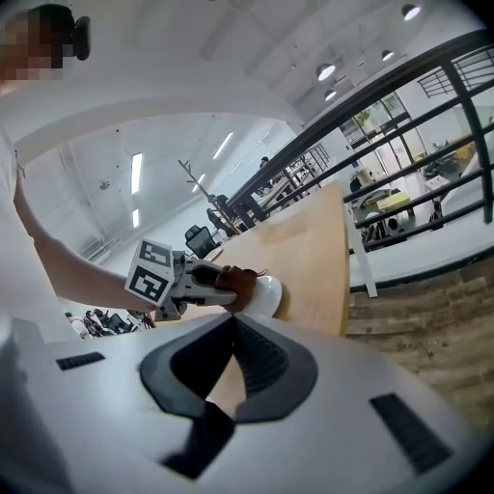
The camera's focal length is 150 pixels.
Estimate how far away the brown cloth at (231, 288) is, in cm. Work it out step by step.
Physical size ≈ 7.6 cm
Edge pixels: (214, 285), (253, 293)
Apparent size = √((253 − 214)² + (293 − 285)²) = 40 px
Distance from the camera = focal length × physical size / apparent size = 150 × 7.6 / 40 = 28.5 cm
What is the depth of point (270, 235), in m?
0.57
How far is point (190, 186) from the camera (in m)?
5.24
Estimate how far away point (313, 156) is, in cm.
336.5
